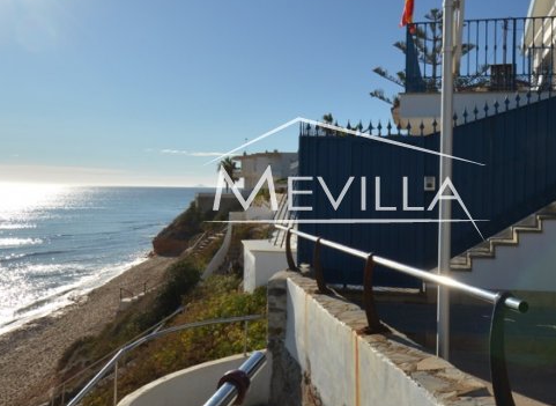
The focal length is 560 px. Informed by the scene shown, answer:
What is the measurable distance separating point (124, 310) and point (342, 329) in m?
23.7

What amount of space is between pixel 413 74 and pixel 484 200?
311cm

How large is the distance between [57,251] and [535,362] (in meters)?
74.0

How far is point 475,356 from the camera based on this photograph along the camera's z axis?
223 inches

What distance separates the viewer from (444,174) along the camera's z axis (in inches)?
177

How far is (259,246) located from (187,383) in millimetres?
4427

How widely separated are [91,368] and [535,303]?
41.4ft

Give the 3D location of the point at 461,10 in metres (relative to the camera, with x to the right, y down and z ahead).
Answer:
(1.61, -1.68, 4.71)

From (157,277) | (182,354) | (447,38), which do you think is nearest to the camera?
(447,38)

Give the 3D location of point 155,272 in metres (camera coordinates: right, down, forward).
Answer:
(-8.42, 4.83, 41.30)

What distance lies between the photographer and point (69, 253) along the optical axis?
70.6 meters

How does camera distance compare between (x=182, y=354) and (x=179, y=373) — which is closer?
(x=179, y=373)

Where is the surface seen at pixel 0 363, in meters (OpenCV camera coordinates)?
(-12.17, 7.11, 27.13)

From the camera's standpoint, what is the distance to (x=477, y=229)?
25.6 ft

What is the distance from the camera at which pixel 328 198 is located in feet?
27.5

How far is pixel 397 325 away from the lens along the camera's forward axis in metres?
6.46

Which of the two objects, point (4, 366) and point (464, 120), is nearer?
point (464, 120)

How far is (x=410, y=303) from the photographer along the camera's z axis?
765 cm

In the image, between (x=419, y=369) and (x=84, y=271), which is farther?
(x=84, y=271)

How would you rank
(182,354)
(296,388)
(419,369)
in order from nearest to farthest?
1. (419,369)
2. (296,388)
3. (182,354)

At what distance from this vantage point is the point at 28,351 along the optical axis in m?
28.5

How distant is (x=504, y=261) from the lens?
7130 mm

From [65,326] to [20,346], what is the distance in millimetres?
2627
